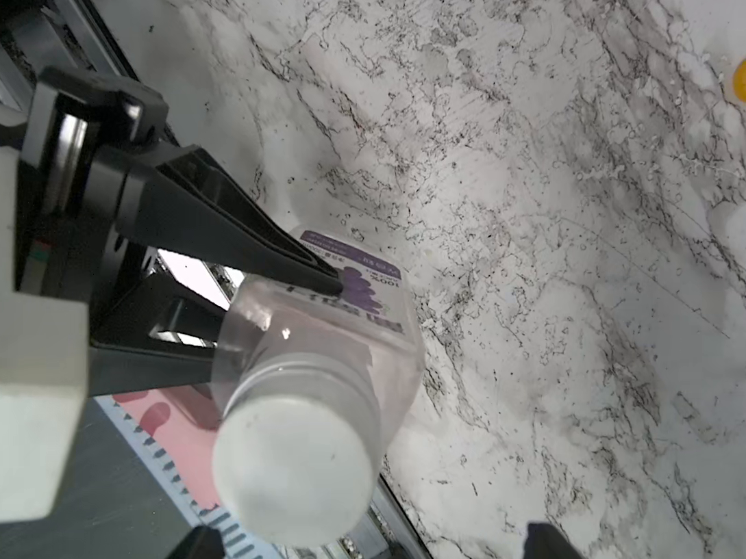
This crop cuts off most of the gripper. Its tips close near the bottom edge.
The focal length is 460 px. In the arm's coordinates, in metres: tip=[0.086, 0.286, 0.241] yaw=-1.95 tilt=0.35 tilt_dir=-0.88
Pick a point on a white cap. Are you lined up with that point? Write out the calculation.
White cap: pixel (298, 434)
Where the gripper would land: (371, 510)
Error right in the image ≈ -0.017 m
Error up in the image ≈ 0.019 m
Image right, in the arm's axes = (cos(yaw), sin(yaw)) = (cos(-1.95), sin(-1.95)) = (-0.370, -0.929)
Image up, in the arm's axes = (-sin(yaw), cos(yaw)) = (0.929, -0.370)
Move = error right × image right + error up × image up = -0.017 × (-0.370, -0.929) + 0.019 × (0.929, -0.370) = (0.024, 0.009) m
Goal = tip + move = (0.086, 0.286) + (0.024, 0.009) = (0.110, 0.295) m
Distance to move = √(0.024² + 0.009²) = 0.026 m
Lined up (within 0.02 m)? 0.026 ≥ 0.02, so no
